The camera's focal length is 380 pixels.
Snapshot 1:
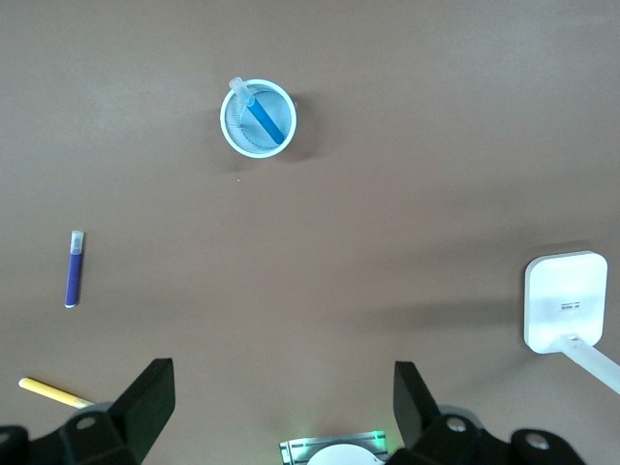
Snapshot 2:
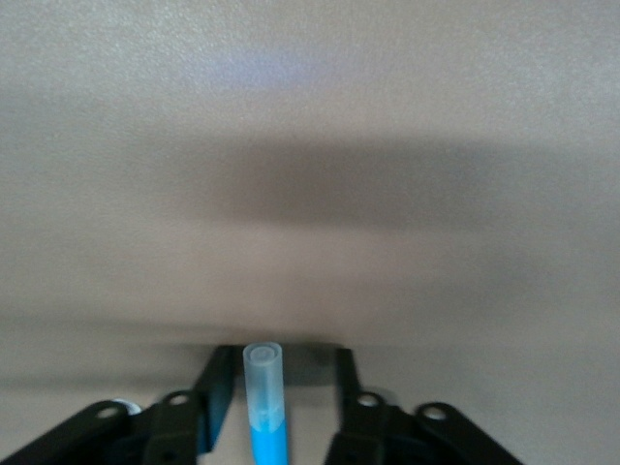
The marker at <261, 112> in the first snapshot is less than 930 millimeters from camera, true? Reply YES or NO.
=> YES.
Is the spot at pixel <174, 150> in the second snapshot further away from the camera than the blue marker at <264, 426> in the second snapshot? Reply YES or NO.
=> NO.
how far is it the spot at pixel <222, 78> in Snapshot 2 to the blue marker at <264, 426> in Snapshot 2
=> The direct distance between the spot at pixel <222, 78> in Snapshot 2 and the blue marker at <264, 426> in Snapshot 2 works out to 135 millimeters.
